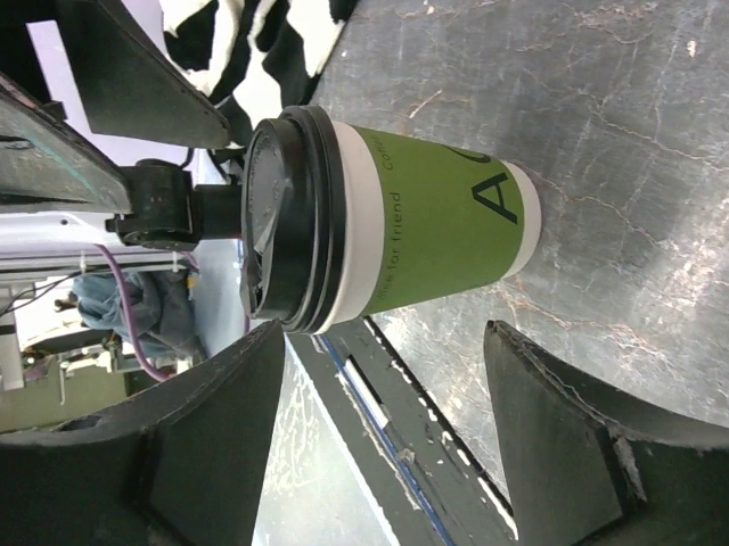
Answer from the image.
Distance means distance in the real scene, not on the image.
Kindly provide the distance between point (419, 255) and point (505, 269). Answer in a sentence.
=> It's about 0.060 m.
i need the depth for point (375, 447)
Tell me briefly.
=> 0.377 m from the camera.
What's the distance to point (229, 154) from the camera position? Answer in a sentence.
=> I'd say 0.548 m.
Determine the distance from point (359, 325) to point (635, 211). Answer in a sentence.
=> The distance is about 0.241 m.
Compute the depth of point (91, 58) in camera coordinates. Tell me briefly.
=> Somewhere near 0.226 m.
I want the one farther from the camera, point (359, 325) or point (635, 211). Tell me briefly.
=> Looks like point (359, 325).
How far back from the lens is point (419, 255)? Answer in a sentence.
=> Point (419, 255) sits about 0.187 m away.
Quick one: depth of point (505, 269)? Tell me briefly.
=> Estimated at 0.227 m.
